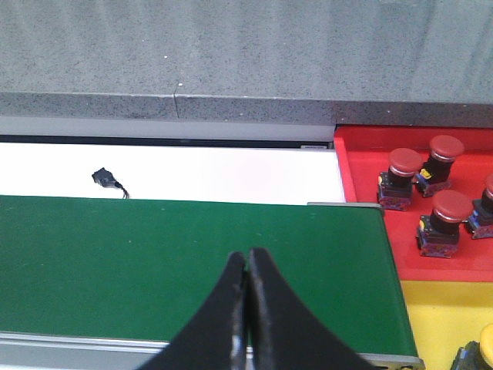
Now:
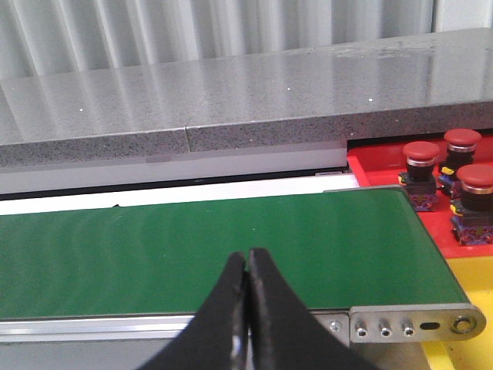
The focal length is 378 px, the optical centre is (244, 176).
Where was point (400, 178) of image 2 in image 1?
[380, 179]
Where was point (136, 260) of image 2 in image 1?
[131, 272]
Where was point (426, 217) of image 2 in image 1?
[396, 216]
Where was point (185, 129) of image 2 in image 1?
[173, 96]
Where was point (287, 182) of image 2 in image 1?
[273, 154]
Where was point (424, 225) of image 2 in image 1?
[392, 257]
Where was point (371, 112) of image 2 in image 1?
[365, 101]
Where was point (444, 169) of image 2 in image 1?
[422, 171]
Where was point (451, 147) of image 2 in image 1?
[433, 154]
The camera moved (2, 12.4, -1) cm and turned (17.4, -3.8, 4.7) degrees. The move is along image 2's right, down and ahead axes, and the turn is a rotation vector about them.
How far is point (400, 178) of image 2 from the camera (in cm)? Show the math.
Match in image 1: (380, 179)
Lens distortion: small
Corrected for the turn = (380, 179) rotated by (-17.4, 3.8, -4.7) degrees = (421, 286)
Parallax in y = 286 - 178 = 108 px
Pixels from centre = 286 - 176 = 110 px
Depth = (focal length * move down - pixels from centre * move ahead) / parallax = (378 * 12.4 - 110 * (-1)) / 108 = (4687.2 - (-110)) / 108 = 4797.2 / 108 = 44.4 cm
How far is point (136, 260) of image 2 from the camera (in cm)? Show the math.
Match in image 1: (131, 272)
Lens distortion: small
Corrected for the turn = (131, 272) rotated by (-17.4, 3.8, -4.7) degrees = (158, 415)
Parallax in y = 415 - 260 = 155 px
Pixels from centre = 415 - 176 = 239 px
Depth = (focal length * move down - pixels from centre * move ahead) / parallax = (378 * 12.4 - 239 * (-1)) / 155 = (4687.2 - (-239)) / 155 = 4926.2 / 155 = 31.8 cm
